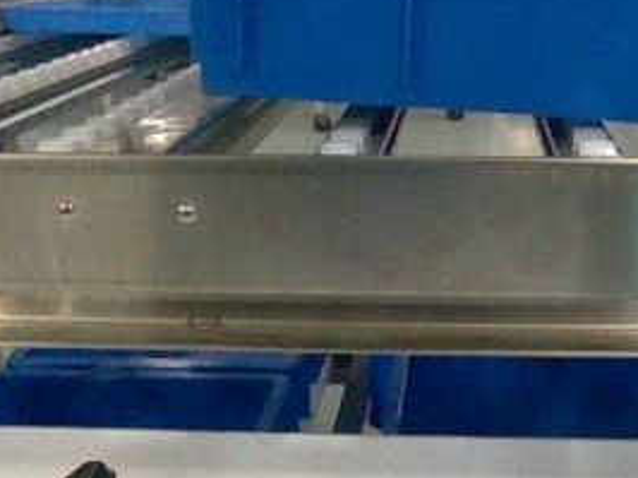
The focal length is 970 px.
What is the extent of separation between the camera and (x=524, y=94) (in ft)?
1.93

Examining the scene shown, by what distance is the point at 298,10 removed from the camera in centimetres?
59.0

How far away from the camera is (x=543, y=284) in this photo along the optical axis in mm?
465

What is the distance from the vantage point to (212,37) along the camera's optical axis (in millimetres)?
600

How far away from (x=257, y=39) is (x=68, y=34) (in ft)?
1.95

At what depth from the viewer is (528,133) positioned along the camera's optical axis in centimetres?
62.1

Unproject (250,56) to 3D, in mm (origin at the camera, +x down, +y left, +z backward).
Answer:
(-111, 41, -605)

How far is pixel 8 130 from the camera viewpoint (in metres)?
0.78

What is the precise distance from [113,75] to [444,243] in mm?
588

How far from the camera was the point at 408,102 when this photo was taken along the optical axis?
0.60 meters

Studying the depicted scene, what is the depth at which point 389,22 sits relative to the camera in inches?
22.95

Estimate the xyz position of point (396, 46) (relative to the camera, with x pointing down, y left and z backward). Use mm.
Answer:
(-116, -47, -588)

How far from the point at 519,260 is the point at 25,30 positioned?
831 millimetres

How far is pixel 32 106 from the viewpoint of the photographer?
88.0 cm

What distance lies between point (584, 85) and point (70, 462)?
37.5cm

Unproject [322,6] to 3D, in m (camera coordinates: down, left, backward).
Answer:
(-0.139, -0.003, -0.586)
